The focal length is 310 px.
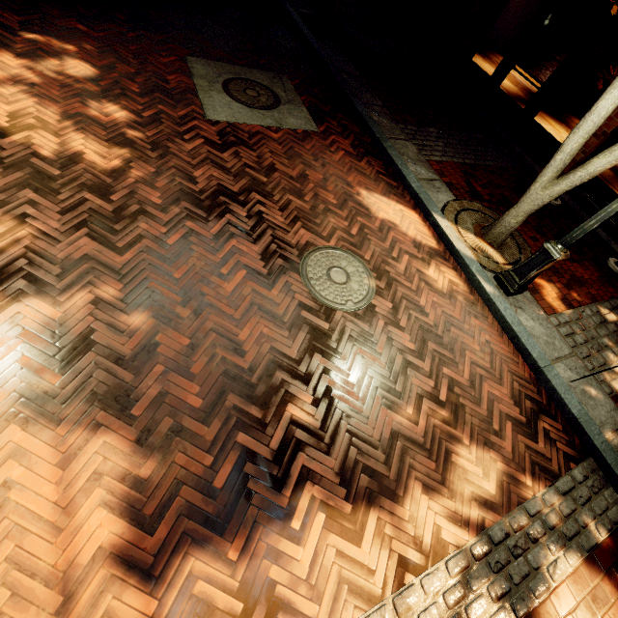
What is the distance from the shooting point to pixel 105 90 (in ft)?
15.1

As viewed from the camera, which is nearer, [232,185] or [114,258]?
[114,258]

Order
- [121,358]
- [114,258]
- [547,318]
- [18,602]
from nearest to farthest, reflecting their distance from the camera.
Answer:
[18,602], [121,358], [114,258], [547,318]

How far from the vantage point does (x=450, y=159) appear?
6.61m

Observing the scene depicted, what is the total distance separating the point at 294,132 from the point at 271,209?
2.18m

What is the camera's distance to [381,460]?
2.93m

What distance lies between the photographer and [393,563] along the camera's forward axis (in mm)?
2518

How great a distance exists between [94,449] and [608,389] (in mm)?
6030

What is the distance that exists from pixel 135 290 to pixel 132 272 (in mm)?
219

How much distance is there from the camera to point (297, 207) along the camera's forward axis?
4504mm

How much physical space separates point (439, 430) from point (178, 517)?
2.57 m

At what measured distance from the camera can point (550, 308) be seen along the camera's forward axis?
4875mm

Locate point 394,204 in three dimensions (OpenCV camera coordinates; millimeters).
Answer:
(1469, -1801, 5312)

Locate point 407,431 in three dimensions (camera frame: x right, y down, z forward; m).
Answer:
(1.00, 1.25, 3.17)

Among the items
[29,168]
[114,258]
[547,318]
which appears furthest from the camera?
[547,318]

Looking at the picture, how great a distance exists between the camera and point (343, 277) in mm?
4020

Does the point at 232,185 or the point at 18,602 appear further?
the point at 232,185

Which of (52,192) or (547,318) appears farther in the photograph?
(547,318)

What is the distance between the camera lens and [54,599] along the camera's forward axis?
74.2 inches

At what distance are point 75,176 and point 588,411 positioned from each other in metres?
6.86

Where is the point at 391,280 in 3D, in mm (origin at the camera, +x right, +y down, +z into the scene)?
(1145, -395, 4285)

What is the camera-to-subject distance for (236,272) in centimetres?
356

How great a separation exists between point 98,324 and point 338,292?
254cm
